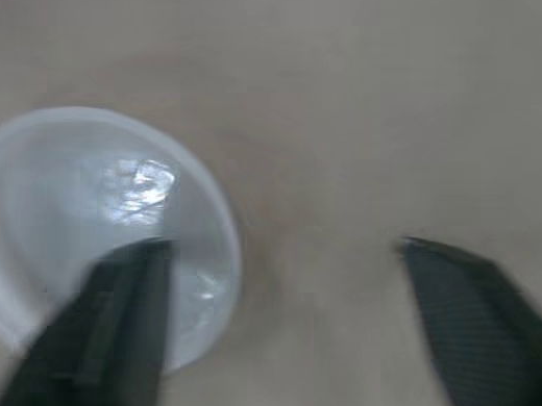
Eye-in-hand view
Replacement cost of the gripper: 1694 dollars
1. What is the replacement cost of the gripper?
1694 dollars
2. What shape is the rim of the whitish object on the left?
Round
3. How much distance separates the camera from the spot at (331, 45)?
90 millimeters.
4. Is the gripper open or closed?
The gripper is open, with a wide gap between its two dark fingers.
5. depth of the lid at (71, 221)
101 millimeters.
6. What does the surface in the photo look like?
It is a plain, flat, greyish-brown surface.
